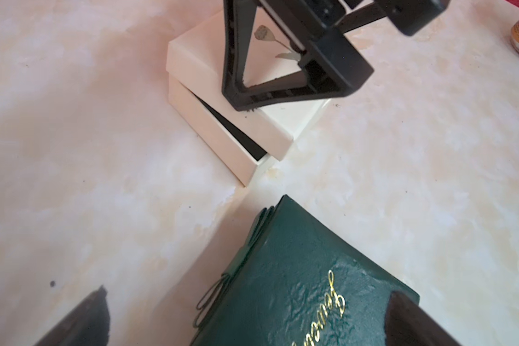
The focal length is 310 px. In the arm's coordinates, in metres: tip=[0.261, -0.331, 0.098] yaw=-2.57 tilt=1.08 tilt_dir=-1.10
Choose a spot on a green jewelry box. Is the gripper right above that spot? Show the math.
Green jewelry box: pixel (287, 342)
Going straight down, the gripper lands at: (226, 318)
Error right in the image ≈ 0.027 m
Error up in the image ≈ -0.008 m
Image right, in the arm's axes = (cos(yaw), sin(yaw)) = (cos(-2.57), sin(-2.57)) = (-0.841, -0.541)
Image up, in the arm's axes = (-sin(yaw), cos(yaw)) = (0.541, -0.841)
Move = error right · image right + error up · image up = 0.027 · (-0.841, -0.541) + (-0.008) · (0.541, -0.841) = (-0.027, -0.008) m
New position = tip + move = (0.261, -0.331) + (-0.027, -0.008) = (0.234, -0.339) m
Length of the move = √((-0.027)² + (-0.008)²) = 0.028 m
Lined up (within 0.02 m)? 0.028 ≥ 0.02, so no
